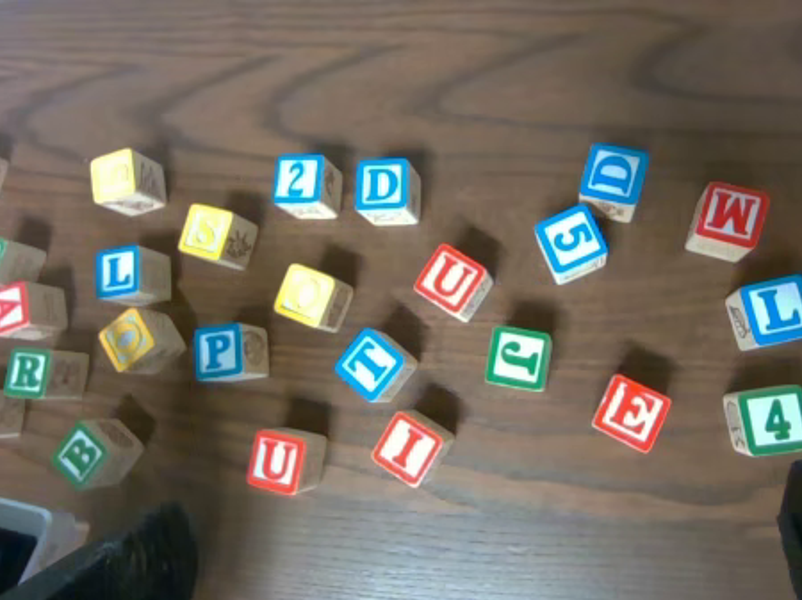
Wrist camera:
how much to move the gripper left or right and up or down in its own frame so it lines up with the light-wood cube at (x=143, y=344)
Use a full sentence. It's 19.5 cm to the left and 8.5 cm down in the gripper's frame.
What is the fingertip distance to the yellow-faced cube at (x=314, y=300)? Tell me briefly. Around 25.1 cm to the yellow-faced cube at (x=314, y=300).
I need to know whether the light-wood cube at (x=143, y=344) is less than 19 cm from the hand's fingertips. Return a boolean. False
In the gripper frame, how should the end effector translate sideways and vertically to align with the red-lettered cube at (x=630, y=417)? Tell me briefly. Go 7.9 cm to the right and 9.2 cm down.
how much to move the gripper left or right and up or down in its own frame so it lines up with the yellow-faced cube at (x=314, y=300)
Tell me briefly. It's 8.8 cm to the left and 5.5 cm down.
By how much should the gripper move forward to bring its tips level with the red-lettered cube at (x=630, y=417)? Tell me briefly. Close to 16.8 cm.
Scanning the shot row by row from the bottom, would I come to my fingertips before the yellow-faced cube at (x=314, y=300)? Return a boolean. True.
